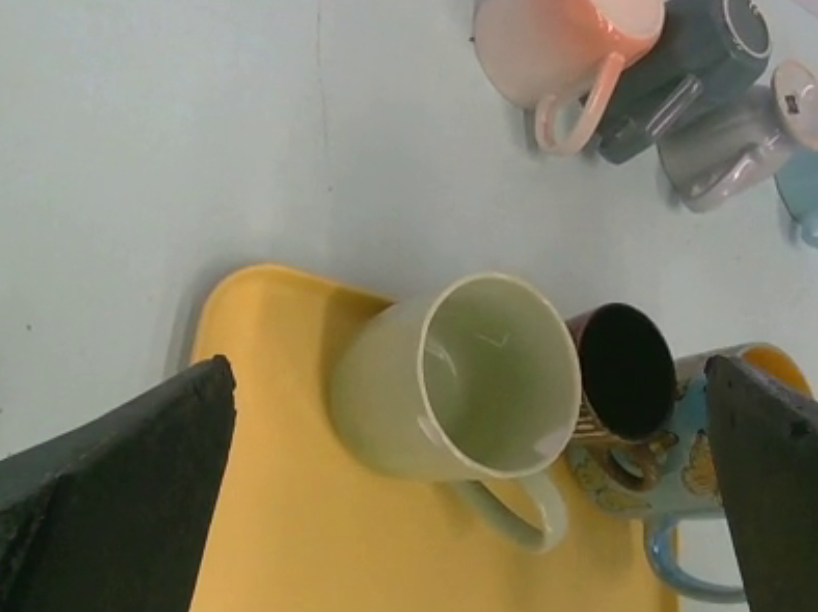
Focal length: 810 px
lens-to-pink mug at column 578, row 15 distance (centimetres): 45.3
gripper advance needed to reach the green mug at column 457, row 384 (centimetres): 14.4
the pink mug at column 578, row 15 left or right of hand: right
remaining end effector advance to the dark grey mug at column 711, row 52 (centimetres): 33.5
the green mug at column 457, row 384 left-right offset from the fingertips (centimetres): 0.7 left
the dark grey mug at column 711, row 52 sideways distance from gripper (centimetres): 14.6 right
